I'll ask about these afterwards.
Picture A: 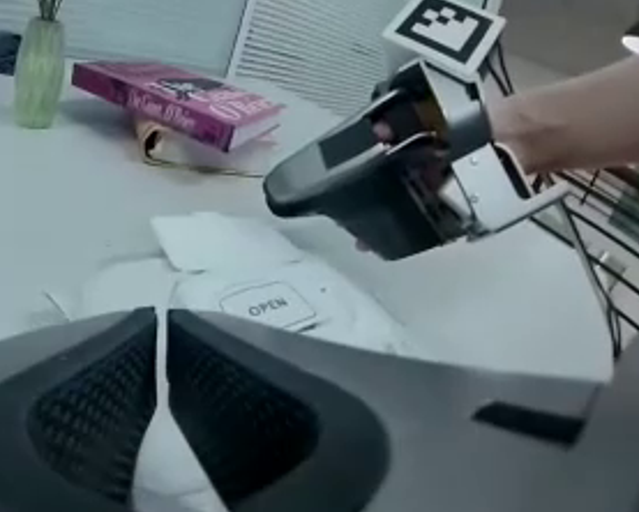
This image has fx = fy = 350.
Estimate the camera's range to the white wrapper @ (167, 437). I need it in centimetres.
14.0 cm
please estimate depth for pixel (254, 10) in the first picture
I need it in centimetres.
84.4 cm
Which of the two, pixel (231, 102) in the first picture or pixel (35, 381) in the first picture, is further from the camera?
pixel (231, 102) in the first picture
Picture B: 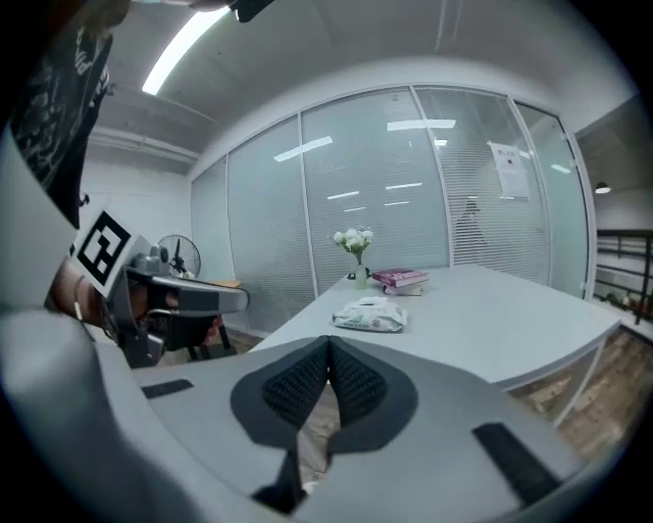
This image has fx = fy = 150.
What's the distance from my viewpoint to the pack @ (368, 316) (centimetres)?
36.2 cm
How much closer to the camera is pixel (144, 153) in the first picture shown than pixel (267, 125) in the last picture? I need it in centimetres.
100.8 cm
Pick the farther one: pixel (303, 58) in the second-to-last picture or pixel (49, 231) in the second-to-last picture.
pixel (303, 58) in the second-to-last picture
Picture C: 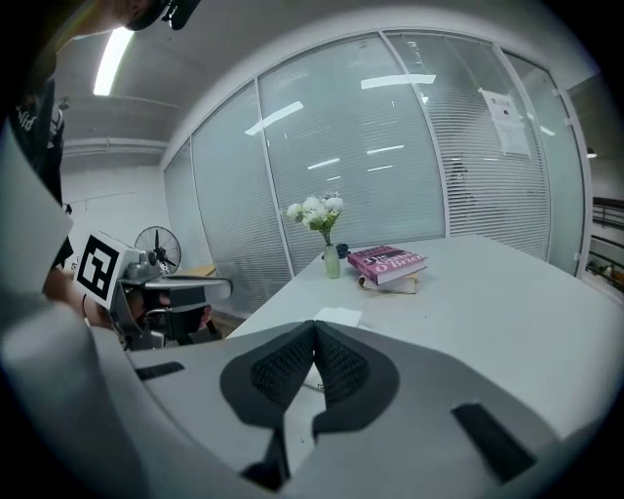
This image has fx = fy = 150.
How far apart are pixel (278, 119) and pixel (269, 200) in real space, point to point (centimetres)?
63.6 cm
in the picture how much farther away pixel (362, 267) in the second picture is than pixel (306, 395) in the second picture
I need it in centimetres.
67.6 cm
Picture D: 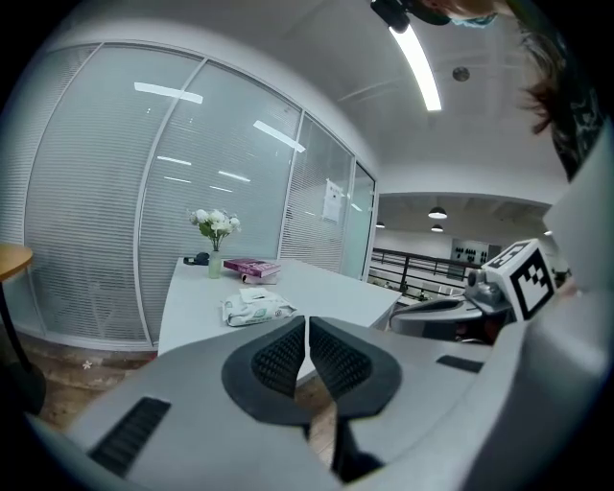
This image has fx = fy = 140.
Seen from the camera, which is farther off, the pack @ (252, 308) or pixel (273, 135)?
pixel (273, 135)
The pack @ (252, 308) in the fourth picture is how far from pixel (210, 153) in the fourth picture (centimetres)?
109.5 cm
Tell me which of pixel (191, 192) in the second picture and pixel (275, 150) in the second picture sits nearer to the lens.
pixel (275, 150) in the second picture
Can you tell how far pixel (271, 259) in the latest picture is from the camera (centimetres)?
126.8 cm
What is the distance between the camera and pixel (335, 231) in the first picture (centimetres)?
38.5 cm
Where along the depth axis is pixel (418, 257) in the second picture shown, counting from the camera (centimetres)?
104.8 cm
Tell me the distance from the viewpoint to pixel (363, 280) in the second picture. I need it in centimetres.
74.7 cm
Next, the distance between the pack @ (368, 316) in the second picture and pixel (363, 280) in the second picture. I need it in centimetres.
39.5 cm
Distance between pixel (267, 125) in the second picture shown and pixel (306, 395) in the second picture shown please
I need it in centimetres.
214.9 cm
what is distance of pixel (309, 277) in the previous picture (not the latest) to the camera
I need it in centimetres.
60.7 cm
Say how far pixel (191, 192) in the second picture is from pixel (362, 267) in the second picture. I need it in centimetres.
306.6 cm
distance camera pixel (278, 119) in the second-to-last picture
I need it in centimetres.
87.8 cm
